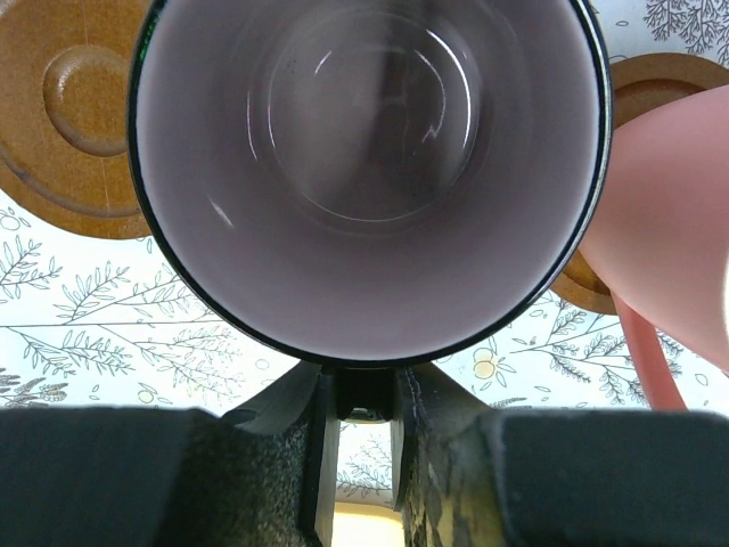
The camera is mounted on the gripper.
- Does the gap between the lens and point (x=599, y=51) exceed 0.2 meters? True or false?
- False
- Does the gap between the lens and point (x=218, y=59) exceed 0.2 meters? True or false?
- False
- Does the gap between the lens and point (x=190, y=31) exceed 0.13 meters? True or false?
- False
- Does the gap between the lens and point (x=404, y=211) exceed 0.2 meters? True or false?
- False
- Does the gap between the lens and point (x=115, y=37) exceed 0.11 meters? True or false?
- True
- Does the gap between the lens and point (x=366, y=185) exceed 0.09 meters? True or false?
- True
